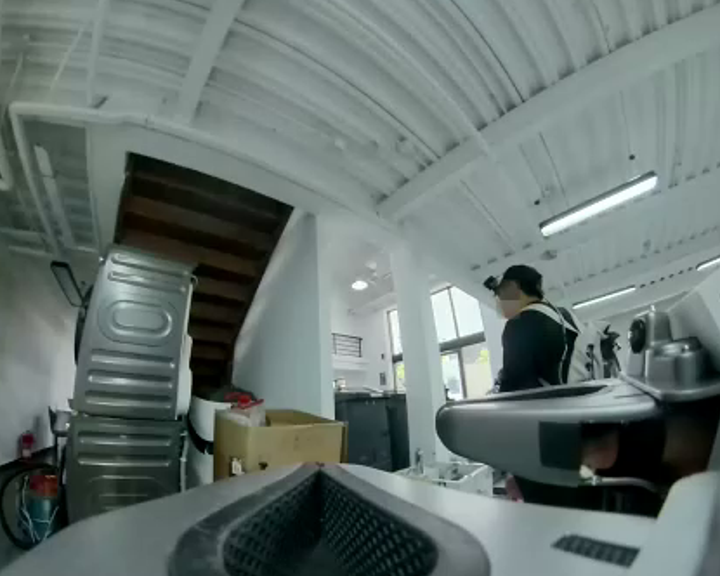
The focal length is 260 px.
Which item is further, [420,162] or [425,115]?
[420,162]

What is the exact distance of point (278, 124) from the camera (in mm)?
1585

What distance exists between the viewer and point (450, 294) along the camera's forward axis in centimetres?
593.7

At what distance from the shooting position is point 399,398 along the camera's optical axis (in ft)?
6.90

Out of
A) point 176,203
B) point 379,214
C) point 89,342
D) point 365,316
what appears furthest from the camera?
point 365,316

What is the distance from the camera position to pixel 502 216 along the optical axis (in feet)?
8.70

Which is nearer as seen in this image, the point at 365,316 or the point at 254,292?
the point at 254,292

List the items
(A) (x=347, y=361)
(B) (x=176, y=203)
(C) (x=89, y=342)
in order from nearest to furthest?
(C) (x=89, y=342) < (B) (x=176, y=203) < (A) (x=347, y=361)

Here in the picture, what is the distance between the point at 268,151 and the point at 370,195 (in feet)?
3.18

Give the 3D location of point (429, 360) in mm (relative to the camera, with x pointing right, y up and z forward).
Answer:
(542, -539, 1953)

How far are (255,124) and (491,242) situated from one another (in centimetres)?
273.0

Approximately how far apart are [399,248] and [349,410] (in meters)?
1.52

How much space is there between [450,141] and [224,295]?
222.5 cm

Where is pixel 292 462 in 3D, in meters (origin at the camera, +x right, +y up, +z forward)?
(-0.280, -0.754, 0.949)

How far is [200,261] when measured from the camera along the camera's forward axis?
6.246ft

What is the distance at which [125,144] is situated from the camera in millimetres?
1133

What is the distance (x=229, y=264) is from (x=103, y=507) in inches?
75.17

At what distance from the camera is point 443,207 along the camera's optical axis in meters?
2.50

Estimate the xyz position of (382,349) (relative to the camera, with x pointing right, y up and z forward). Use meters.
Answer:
(0.457, -1.191, 5.034)

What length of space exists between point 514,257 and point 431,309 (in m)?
1.78

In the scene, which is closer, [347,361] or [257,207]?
[257,207]

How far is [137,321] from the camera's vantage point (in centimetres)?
94.5

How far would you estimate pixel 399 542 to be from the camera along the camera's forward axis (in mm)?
50
